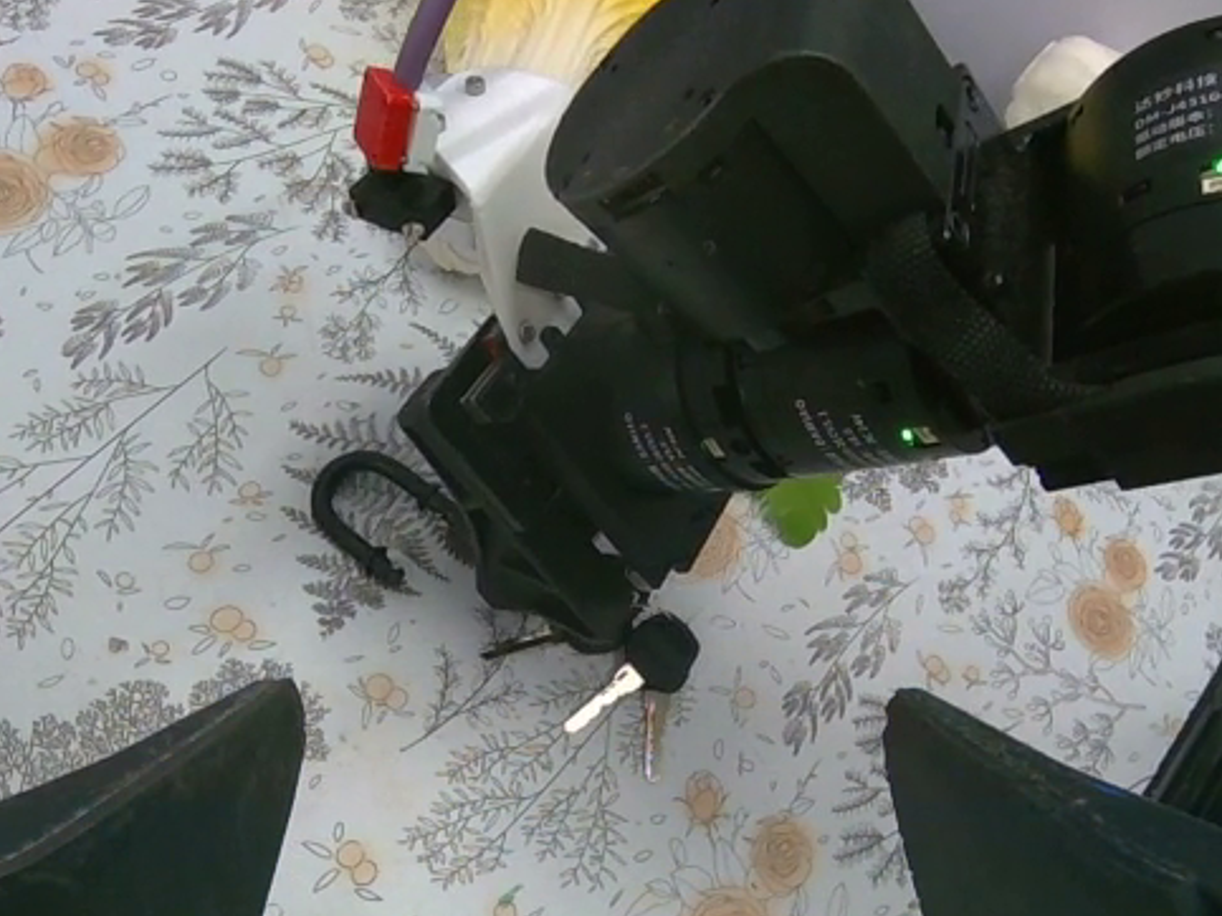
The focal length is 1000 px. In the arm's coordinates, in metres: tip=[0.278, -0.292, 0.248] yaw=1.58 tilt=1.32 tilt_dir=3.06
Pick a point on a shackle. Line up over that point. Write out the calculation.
Shackle: pixel (368, 517)
Where the gripper would land: (383, 893)
Gap right in the image ≈ -0.021 m
Gap up in the image ≈ 0.140 m
Image right, in the arm's axes = (cos(yaw), sin(yaw)) = (cos(1.58), sin(1.58)) = (-0.009, 1.000)
Image up, in the arm's axes = (-sin(yaw), cos(yaw)) = (-1.000, -0.009)
Move = gap right · image right + gap up · image up = -0.021 · (-0.009, 1.000) + 0.140 · (-1.000, -0.009) = (-0.140, -0.022) m
Target = tip + move = (0.278, -0.292) + (-0.140, -0.022) = (0.138, -0.314) m
Length of the move = √((-0.140)² + (-0.022)²) = 0.142 m
Already lined up (within 0.02 m)? 0.142 ≥ 0.02, so no
